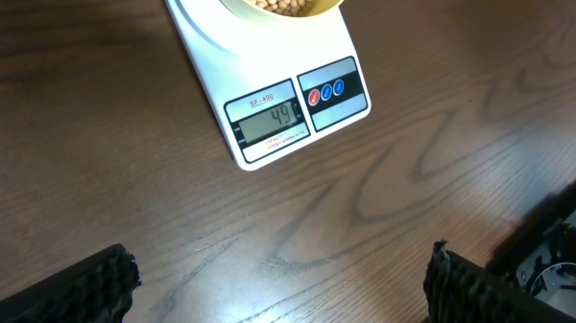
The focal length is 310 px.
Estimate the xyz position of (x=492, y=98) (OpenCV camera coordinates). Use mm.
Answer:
(276, -85, 418)

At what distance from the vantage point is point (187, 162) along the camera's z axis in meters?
0.262

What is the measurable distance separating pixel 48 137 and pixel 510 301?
0.277 metres

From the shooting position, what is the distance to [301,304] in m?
0.298

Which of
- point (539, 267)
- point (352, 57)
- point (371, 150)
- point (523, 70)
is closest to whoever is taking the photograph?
point (352, 57)

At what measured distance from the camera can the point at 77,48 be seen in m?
0.233

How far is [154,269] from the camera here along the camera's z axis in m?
0.249

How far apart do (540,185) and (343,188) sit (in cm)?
33.6

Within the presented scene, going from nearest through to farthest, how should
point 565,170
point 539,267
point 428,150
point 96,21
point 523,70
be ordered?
point 96,21
point 428,150
point 539,267
point 523,70
point 565,170

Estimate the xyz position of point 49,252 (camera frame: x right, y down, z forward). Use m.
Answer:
(-0.173, 0.066, 0.222)

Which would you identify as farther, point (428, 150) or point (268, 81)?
point (428, 150)

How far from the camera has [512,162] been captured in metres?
0.428

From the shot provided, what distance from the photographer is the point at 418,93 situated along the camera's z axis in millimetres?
366

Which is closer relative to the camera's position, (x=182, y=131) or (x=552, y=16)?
(x=182, y=131)

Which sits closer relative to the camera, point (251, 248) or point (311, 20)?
point (311, 20)

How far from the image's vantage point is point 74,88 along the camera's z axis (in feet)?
0.760

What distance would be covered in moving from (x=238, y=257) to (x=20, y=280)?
15.6 centimetres

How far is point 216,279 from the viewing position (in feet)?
0.879

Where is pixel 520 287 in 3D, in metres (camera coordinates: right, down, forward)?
(0.293, 0.158, 0.394)

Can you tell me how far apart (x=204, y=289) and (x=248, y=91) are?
0.564 feet

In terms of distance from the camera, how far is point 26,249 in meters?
0.217

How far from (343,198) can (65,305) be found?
0.273m

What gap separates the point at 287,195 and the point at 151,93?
0.148m
